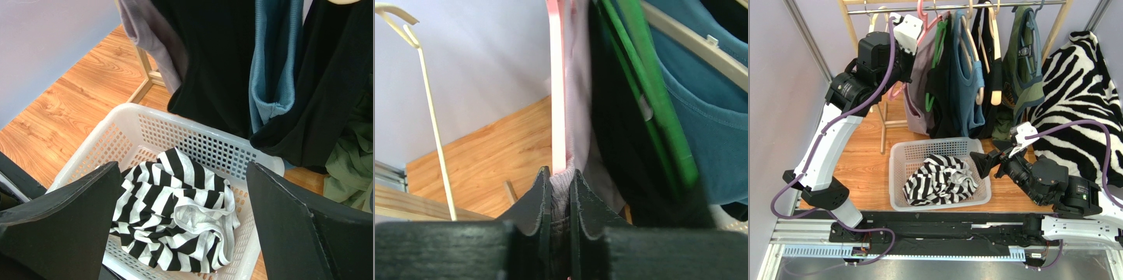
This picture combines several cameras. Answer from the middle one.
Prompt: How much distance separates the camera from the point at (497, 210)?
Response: 63.4 centimetres

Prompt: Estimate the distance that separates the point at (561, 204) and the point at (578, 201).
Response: 0.7 centimetres

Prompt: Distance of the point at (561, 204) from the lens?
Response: 9.5 centimetres

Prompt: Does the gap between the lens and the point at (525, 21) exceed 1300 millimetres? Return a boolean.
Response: false

